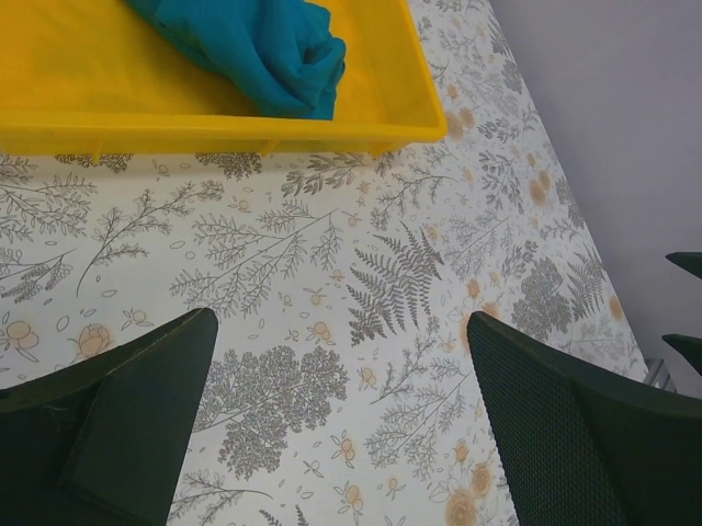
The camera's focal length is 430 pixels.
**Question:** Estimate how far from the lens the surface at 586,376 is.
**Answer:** Approximately 8.6 centimetres

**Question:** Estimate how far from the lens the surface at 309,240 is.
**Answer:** Approximately 37.2 centimetres

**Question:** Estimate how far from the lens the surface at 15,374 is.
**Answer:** Approximately 23.6 centimetres

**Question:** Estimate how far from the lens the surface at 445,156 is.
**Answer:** Approximately 51.6 centimetres

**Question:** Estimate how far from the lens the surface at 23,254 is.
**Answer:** Approximately 25.1 centimetres

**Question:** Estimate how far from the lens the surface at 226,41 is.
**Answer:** Approximately 28.8 centimetres

